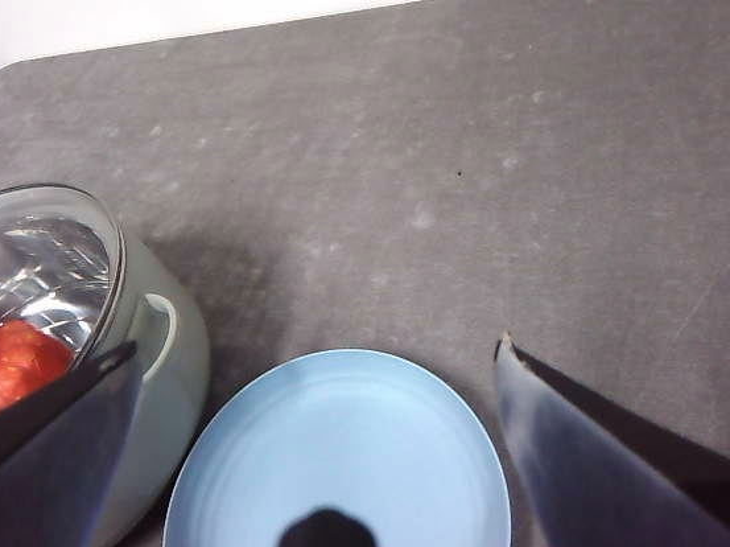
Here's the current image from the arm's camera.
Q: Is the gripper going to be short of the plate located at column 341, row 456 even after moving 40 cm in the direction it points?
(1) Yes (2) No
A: (2) No
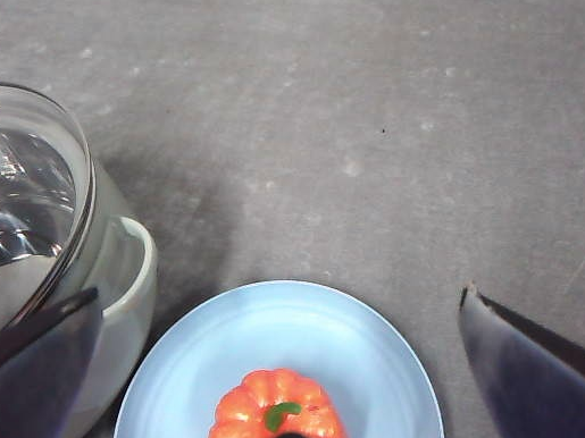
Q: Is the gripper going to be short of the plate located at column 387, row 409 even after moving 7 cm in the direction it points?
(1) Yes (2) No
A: (1) Yes
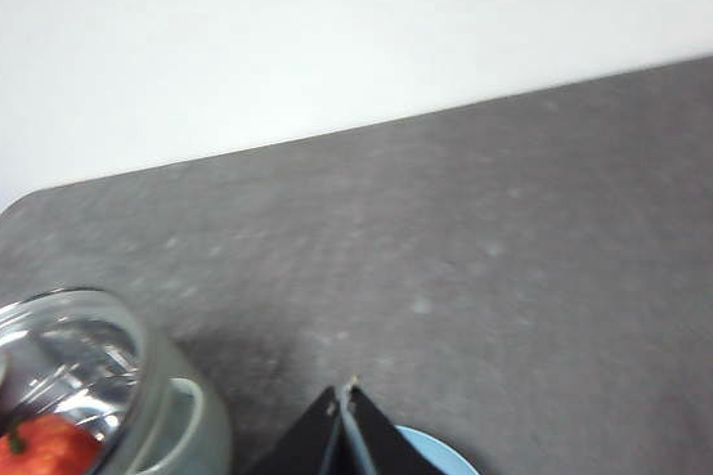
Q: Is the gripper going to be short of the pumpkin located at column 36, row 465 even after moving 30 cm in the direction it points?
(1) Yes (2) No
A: (2) No
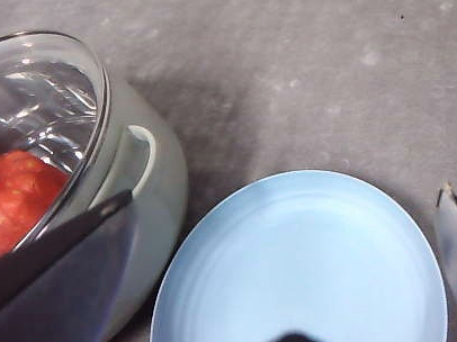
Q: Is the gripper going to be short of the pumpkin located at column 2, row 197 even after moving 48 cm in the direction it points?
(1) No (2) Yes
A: (1) No
